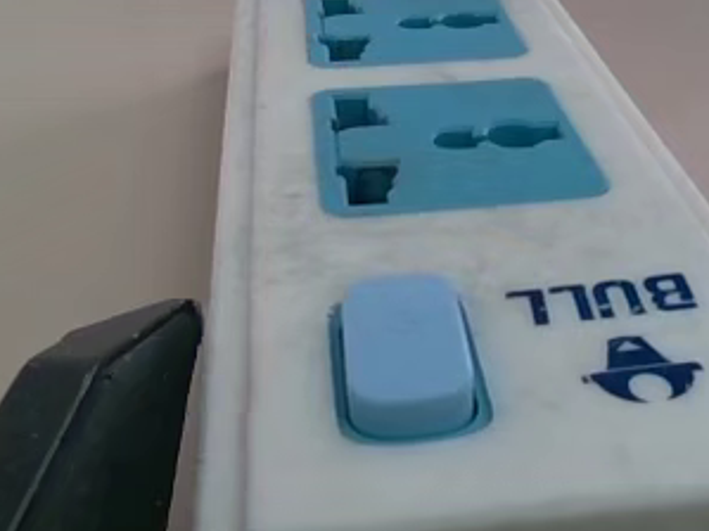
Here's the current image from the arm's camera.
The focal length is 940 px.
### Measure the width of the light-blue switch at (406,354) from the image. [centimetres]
1.1 cm

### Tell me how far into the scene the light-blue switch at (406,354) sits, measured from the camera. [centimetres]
The depth is 7.9 cm.

